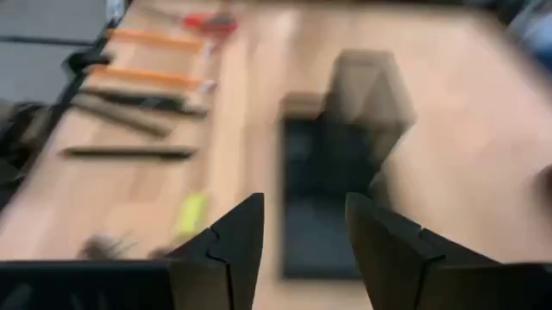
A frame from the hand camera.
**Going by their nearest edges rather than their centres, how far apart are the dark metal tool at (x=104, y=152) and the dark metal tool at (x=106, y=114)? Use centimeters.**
1.7 cm

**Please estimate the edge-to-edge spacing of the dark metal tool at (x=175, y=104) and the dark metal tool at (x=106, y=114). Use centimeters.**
1.2 cm

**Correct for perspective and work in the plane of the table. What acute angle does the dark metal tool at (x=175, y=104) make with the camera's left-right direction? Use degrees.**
7°

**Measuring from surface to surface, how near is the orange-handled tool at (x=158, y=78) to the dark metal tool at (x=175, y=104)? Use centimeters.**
2.2 cm

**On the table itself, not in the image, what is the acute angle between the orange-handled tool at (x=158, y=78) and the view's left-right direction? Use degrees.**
7°

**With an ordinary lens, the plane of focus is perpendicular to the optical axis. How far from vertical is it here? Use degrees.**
54°

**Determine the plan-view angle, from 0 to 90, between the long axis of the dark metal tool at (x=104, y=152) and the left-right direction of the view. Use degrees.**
4°

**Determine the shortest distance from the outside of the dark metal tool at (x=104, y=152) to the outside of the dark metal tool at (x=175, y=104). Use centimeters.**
5.4 cm

